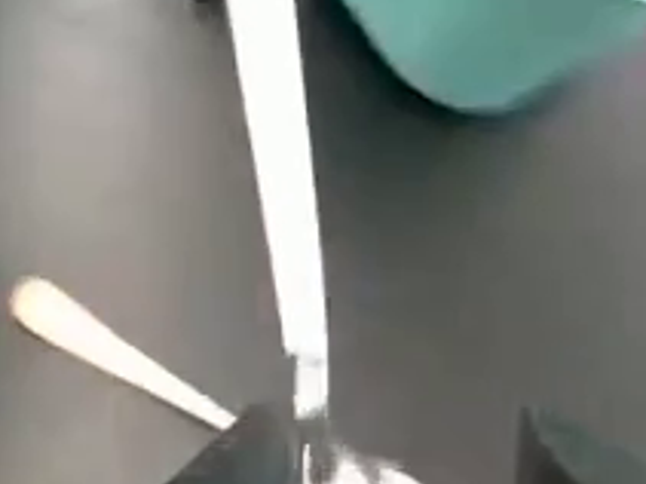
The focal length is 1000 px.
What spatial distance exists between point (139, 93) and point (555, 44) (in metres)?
0.16

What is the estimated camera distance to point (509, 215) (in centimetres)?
44.1

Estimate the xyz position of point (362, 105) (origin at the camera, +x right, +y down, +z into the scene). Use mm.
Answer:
(17, -58, 432)

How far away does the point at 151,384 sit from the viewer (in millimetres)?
342

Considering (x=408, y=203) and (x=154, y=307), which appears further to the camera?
(x=408, y=203)

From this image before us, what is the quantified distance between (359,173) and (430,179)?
0.111 feet

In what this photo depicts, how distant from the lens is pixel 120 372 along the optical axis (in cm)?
33.9

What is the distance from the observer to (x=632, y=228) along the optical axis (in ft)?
1.54

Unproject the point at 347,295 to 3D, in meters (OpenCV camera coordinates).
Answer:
(0.010, 0.022, 0.391)

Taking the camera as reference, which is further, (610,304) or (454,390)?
(610,304)

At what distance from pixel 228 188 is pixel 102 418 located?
10.4 cm

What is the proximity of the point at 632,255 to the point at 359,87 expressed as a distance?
15.0cm

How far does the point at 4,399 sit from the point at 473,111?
233mm

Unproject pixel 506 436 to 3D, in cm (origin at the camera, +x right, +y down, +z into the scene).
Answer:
(7.4, 7.9, 39.7)

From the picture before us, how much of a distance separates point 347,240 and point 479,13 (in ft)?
0.33

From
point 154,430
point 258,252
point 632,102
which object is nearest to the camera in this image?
point 154,430

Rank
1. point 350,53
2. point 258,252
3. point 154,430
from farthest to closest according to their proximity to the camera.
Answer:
point 350,53
point 258,252
point 154,430

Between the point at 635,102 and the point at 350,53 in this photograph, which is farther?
the point at 635,102

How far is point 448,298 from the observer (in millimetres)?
411

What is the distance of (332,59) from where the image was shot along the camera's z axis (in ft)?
1.42

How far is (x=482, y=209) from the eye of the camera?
1.432 ft

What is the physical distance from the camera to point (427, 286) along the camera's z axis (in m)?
0.41

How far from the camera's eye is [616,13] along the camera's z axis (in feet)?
1.16
